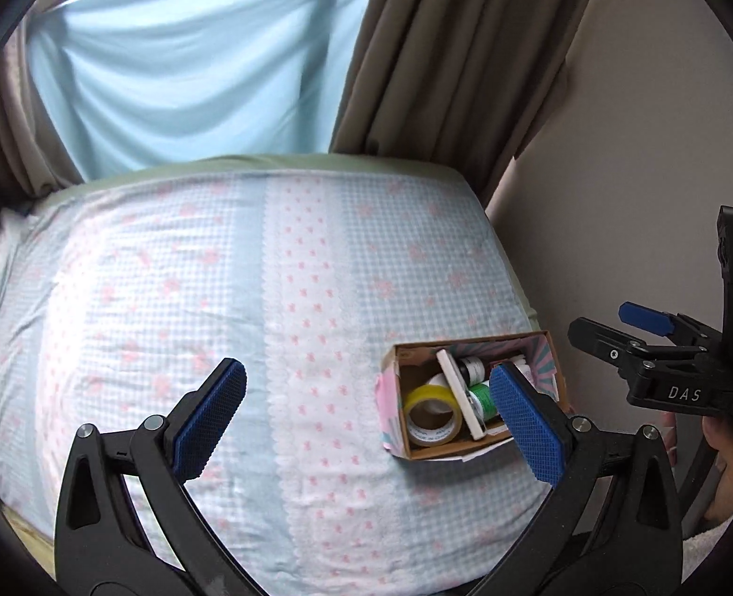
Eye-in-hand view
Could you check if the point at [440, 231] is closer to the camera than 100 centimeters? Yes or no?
yes
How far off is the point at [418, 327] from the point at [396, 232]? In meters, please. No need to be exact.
0.24
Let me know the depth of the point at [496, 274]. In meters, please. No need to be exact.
0.67
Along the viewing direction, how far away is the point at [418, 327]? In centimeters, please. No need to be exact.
56
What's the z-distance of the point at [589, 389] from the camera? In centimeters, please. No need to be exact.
58
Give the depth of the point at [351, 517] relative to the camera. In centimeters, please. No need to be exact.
37
